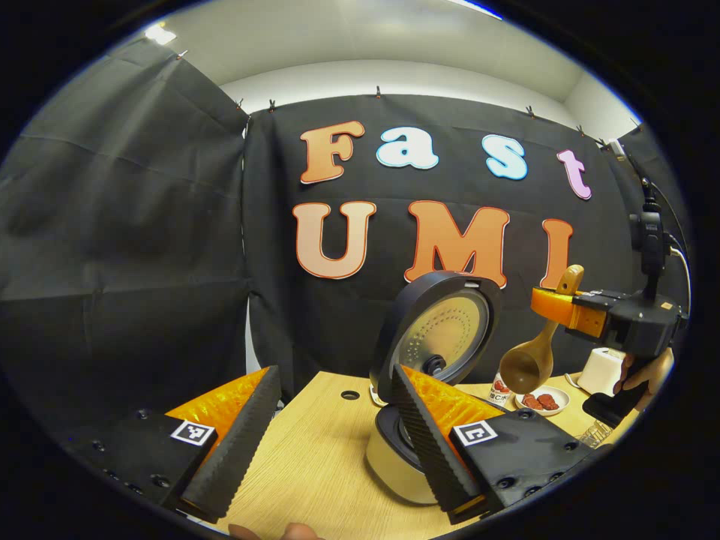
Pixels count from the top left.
Checking: how far is pixel [385, 238] from my camera right now (cm)? From the lens, pixel [385, 238] is about 77.3 cm away.
Depth to the open rice cooker near [451, 330], please. Answer in cm. In camera coordinates, the open rice cooker near [451, 330] has a depth of 33.6 cm.
Pixel [385, 238] and the open rice cooker near [451, 330]: distance (cm)? A string stretched from pixel [385, 238] to the open rice cooker near [451, 330] would measure 49.2 cm.
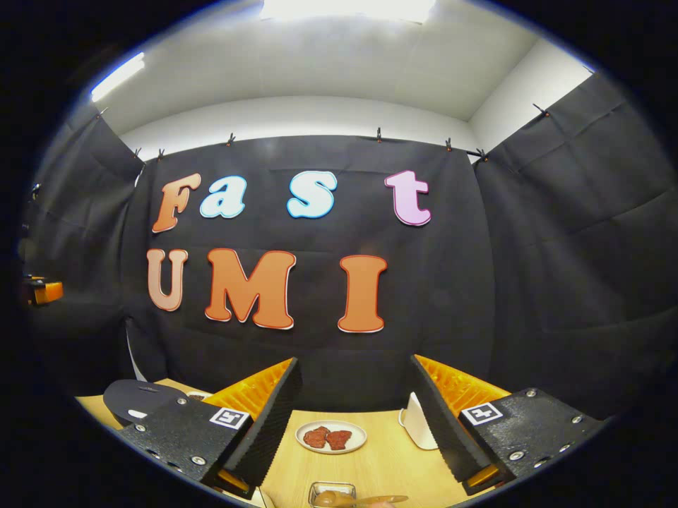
Checking: how far is pixel [291, 185] from my camera right now (cm)? From the lens, pixel [291, 185] is about 83.7 cm away.
Depth to pixel [422, 105], please. Answer in cm. In camera coordinates, pixel [422, 105] has a depth of 150.5 cm.
Pixel [290, 111] and pixel [484, 345]: distance (cm)? A string stretched from pixel [290, 111] to pixel [484, 345] would measure 183.8 cm.
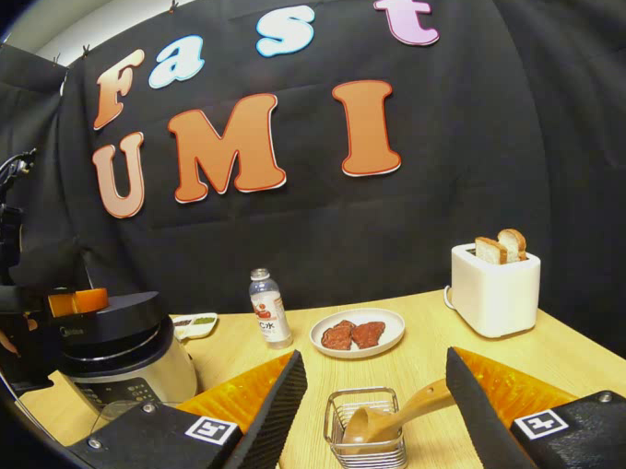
Checking: how far is pixel [141, 311] from my camera right now (cm)? From the lens, pixel [141, 311] is about 33.6 cm away.
Depth to pixel [321, 289], please. Answer in cm. In camera coordinates, pixel [321, 289] has a depth of 81.8 cm.
Pixel [239, 114] and pixel [321, 289]: distance (cm)? A string stretched from pixel [239, 114] to pixel [321, 289] would measure 60.1 cm.
